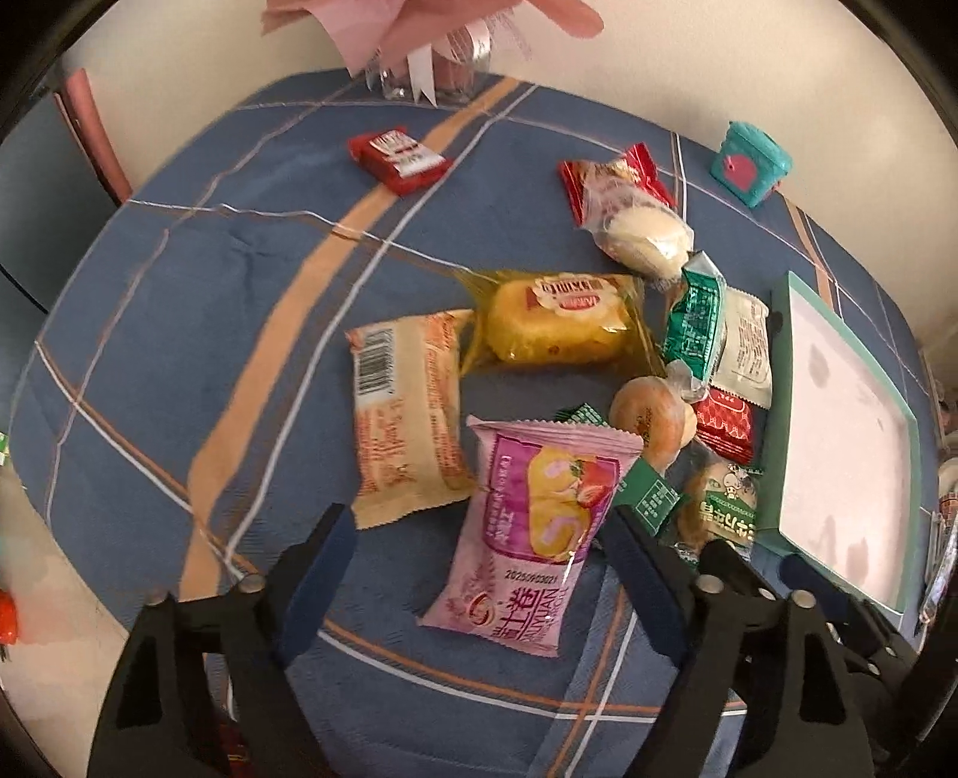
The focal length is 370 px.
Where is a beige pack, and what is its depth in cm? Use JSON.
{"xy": [407, 419], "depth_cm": 14.6}
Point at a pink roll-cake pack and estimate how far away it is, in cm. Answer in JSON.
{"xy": [527, 527], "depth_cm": 12.0}
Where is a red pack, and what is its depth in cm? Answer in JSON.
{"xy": [397, 159], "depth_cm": 22.3}
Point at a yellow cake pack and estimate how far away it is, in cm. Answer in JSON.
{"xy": [556, 323], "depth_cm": 16.0}
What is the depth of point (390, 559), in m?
0.157
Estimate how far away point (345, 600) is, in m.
0.148
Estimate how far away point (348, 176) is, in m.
0.245
